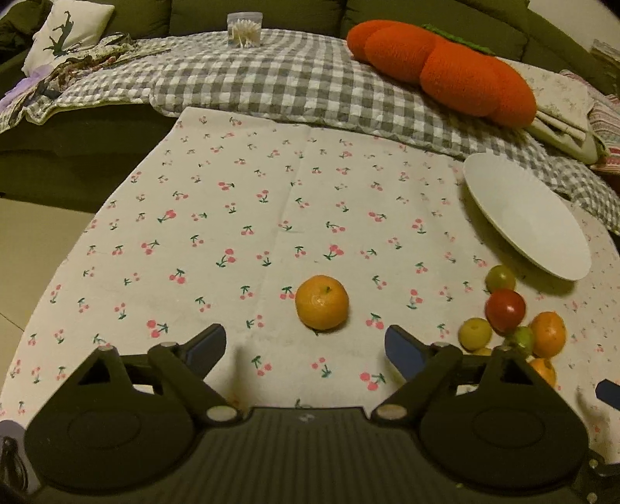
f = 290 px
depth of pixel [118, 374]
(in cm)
Roughly 6.7 cm from the viewpoint.
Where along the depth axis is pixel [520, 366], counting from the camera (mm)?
It's about 70 mm away.
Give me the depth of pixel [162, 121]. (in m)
Estimated at 0.375 m.
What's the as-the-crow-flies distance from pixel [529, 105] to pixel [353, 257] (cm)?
Looks like 42.0 cm.
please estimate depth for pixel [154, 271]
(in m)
Roughly 0.207 m.
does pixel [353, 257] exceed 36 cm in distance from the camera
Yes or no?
no
